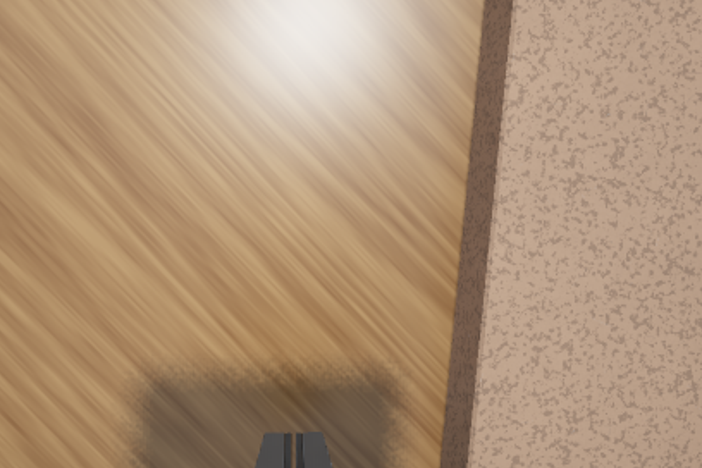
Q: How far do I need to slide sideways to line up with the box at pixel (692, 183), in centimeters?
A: 9.2 right
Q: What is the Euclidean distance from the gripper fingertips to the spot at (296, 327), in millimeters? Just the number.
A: 33
